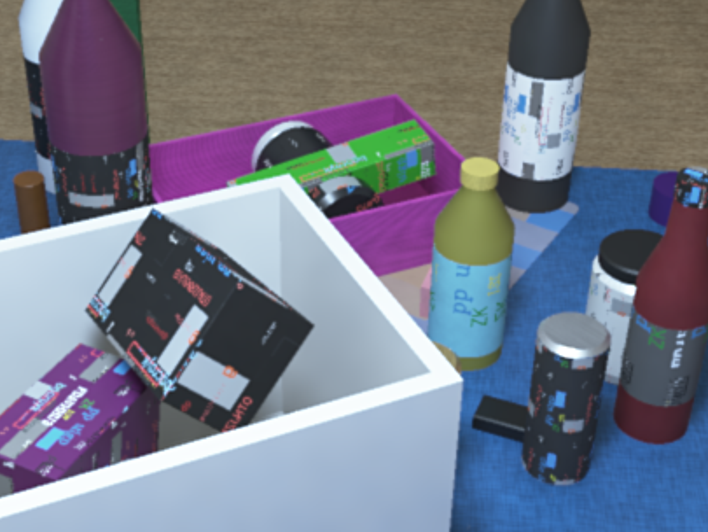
- Estimate the distance between the camera and point (570, 287).
- 49.0 inches.
- What's the straight distance from the block at pixel (500, 419) over to the box at pixel (196, 324)?
- 14.1 inches.
- I'd like the distance from the camera to the cylinder at pixel (32, 202).
- 49.0 inches.
- How far away does point (374, 496) sit from the point where this was shot?
- 31.8 inches.
- What's the depth to point (619, 340)?
- 43.2 inches.
